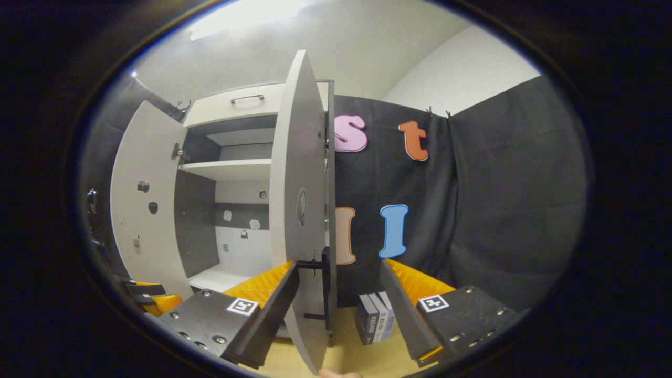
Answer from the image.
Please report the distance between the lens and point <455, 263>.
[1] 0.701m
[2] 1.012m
1
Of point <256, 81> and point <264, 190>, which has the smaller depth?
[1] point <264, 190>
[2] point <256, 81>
1
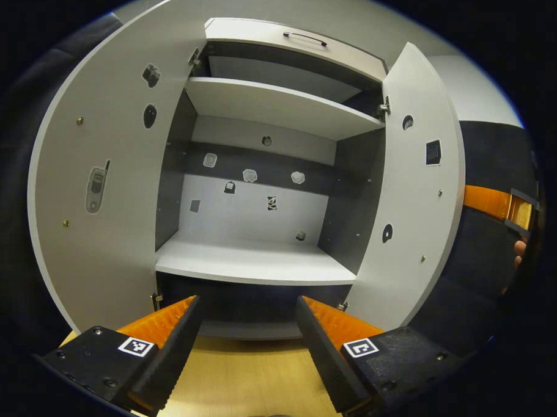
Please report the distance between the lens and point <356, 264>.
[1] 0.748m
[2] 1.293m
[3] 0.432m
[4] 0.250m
3
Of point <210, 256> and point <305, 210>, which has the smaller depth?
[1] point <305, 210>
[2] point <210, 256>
2
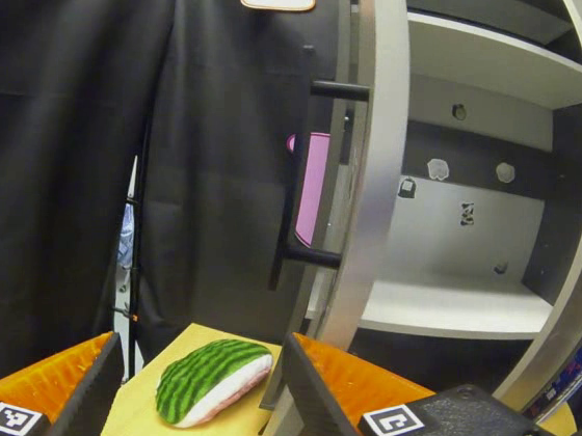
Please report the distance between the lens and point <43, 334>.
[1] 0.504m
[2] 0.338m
1
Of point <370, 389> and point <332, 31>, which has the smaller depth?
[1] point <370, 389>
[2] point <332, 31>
1
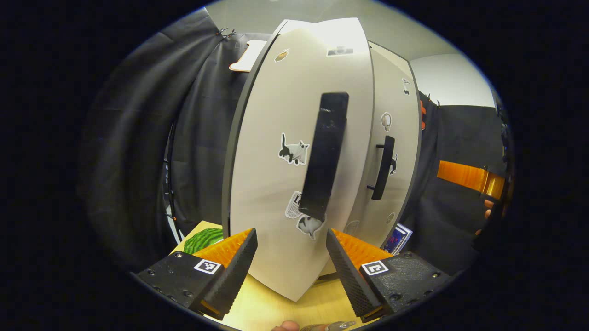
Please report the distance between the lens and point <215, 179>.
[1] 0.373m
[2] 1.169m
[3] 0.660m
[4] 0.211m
3
